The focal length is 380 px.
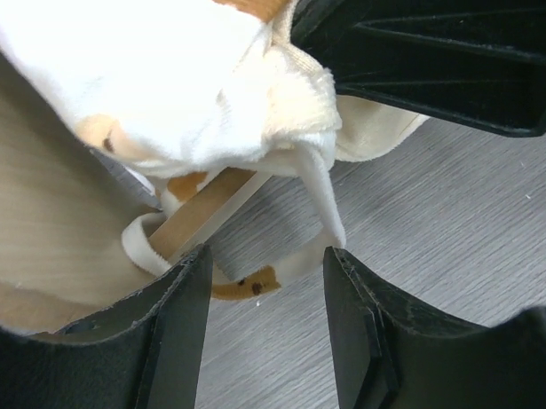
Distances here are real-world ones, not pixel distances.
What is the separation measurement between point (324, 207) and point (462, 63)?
0.06 metres

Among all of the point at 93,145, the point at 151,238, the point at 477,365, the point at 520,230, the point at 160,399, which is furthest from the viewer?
the point at 520,230

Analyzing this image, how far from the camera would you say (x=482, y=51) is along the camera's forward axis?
0.285ft

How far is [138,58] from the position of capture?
10.9 centimetres

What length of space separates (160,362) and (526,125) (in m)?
0.10

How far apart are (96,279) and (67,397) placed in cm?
8.4

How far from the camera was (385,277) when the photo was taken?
0.27 m

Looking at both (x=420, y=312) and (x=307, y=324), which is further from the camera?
(x=307, y=324)

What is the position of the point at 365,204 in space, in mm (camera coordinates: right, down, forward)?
(67, 0, 276)

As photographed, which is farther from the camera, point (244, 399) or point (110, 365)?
point (244, 399)

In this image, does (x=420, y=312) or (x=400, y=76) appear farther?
(x=400, y=76)

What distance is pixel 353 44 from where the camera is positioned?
0.339 feet

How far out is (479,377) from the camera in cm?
4.5

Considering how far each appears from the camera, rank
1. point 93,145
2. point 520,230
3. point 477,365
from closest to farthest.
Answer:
point 477,365
point 93,145
point 520,230

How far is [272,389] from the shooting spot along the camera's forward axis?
265 millimetres

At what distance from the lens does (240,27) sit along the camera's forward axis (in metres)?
0.10

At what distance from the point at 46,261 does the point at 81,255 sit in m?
0.02

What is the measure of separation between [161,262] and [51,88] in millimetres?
78

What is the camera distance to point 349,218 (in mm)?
276

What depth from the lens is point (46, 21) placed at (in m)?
0.12

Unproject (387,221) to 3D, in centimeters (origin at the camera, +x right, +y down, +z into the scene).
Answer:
(8.2, 1.2, 27.2)

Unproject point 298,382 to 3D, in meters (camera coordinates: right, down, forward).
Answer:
(0.018, 0.124, 0.264)

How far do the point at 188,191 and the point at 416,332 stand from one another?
0.12 m
